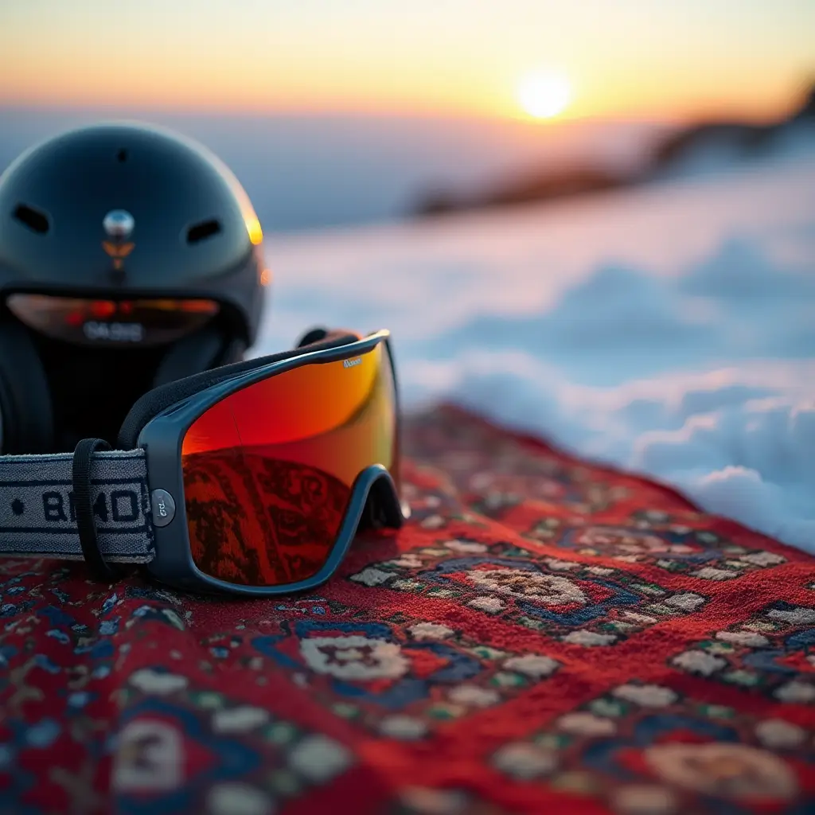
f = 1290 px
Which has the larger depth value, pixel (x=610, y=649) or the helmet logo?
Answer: the helmet logo
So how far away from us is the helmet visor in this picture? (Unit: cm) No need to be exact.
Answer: approximately 101 cm
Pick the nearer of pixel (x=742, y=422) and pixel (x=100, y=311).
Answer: pixel (x=100, y=311)
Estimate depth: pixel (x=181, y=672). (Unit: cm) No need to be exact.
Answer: approximately 75 cm
